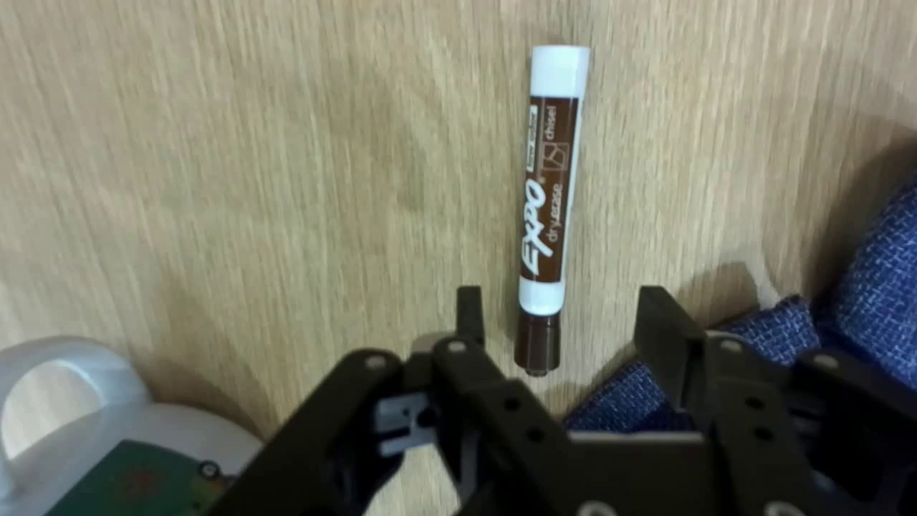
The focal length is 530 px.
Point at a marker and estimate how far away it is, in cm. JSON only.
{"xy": [559, 61], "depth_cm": 15.9}
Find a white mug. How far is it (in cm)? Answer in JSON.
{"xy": [147, 456], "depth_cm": 16.7}
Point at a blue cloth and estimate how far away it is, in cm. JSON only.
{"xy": [857, 321], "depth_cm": 18.8}
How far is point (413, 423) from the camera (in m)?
0.117
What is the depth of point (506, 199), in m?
0.193
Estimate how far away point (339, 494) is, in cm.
8.5
